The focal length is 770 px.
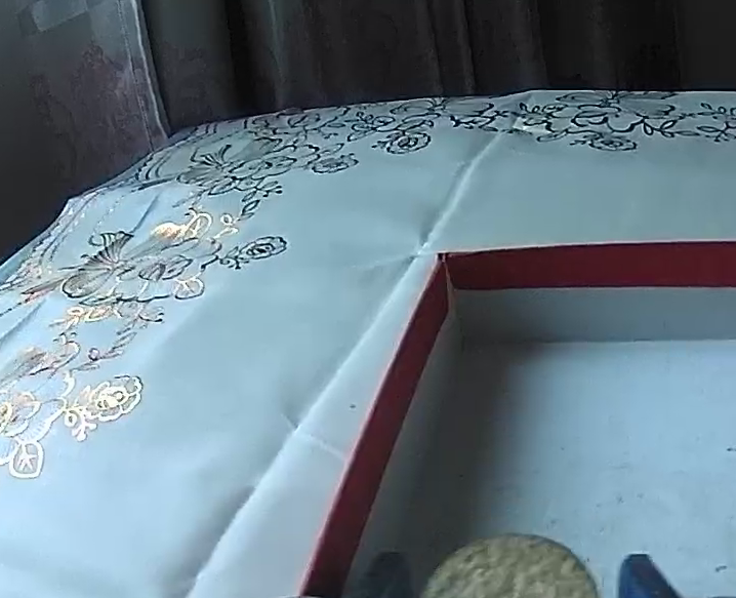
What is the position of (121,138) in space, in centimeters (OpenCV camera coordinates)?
(-22.1, -14.3, 64.5)

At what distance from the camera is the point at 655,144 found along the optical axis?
0.385 meters

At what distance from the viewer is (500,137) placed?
42.6 cm

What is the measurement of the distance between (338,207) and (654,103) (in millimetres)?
216

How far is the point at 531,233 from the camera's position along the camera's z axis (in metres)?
0.324

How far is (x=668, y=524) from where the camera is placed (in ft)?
0.571

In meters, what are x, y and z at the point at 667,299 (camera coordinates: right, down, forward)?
(0.095, -0.001, 0.232)

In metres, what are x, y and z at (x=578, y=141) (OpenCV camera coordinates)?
(0.113, -0.088, 0.403)

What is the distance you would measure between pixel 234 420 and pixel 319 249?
0.390 ft

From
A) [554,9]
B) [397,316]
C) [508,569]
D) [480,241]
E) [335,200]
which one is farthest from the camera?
[554,9]

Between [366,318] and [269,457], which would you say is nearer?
[269,457]

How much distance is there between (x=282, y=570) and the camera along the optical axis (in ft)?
0.639

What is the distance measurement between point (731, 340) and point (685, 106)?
0.263 meters

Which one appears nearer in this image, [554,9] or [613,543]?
[613,543]

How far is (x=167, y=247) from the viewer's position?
0.401 m

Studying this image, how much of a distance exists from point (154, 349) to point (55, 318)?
0.087 meters

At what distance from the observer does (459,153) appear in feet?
1.355

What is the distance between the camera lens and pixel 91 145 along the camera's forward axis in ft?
2.174

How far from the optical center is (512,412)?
0.734ft

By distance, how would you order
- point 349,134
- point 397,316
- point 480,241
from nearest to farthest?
1. point 397,316
2. point 480,241
3. point 349,134

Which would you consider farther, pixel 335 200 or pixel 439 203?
pixel 335 200

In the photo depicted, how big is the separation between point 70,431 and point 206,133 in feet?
1.184

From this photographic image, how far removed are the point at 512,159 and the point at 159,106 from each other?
347 mm
